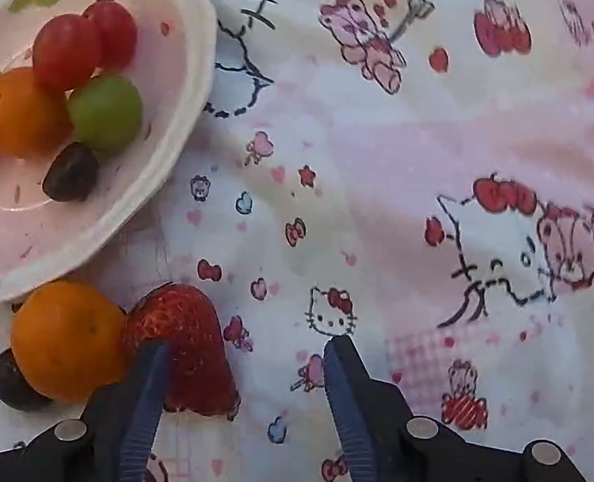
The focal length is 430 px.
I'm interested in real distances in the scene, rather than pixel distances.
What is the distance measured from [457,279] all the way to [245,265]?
0.071 m

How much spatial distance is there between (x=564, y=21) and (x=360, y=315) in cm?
15.8

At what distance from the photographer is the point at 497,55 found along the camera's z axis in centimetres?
15.4

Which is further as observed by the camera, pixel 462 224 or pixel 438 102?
pixel 438 102

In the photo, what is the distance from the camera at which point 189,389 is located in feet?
0.402

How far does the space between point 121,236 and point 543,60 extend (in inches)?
7.35

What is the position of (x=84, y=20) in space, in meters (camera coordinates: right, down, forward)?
(-0.084, -0.091, 0.143)

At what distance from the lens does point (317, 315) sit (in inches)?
5.52

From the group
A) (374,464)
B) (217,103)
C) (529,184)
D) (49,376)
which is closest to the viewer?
(374,464)

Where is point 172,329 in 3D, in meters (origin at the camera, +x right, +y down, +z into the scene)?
(-0.036, 0.026, 0.121)

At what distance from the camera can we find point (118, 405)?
0.083m

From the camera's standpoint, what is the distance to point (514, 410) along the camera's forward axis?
11.5 cm

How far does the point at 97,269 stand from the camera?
149mm

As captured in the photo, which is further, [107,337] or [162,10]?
[162,10]

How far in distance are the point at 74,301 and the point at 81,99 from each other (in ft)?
0.271

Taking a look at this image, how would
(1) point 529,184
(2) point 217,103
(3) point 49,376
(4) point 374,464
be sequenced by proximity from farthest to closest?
(2) point 217,103 → (1) point 529,184 → (3) point 49,376 → (4) point 374,464

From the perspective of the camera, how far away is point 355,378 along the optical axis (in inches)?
3.72

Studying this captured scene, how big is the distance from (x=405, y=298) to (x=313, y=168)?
0.052m

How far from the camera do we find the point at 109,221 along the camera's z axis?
0.138 meters

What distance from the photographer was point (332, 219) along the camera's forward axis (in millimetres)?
140

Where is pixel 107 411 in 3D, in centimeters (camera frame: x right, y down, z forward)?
(-4.0, 3.7, 8.0)

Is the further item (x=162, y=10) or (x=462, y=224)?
(x=162, y=10)

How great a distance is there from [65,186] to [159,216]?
43mm
